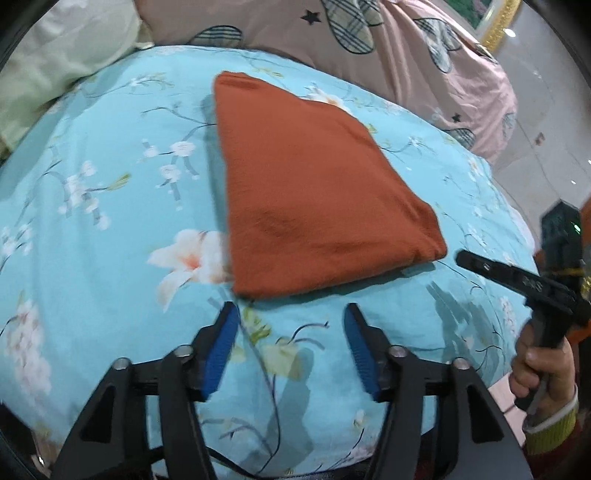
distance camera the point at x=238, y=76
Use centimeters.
Roughly 25.8 cm.
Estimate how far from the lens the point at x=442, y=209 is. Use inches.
Roughly 12.8 in.
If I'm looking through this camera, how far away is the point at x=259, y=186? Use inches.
Roughly 6.6 in.
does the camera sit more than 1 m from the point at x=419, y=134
No.
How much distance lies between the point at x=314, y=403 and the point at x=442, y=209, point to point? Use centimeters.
Roughly 35.8 cm.
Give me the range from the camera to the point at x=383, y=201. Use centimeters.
Roughly 22.3 cm.
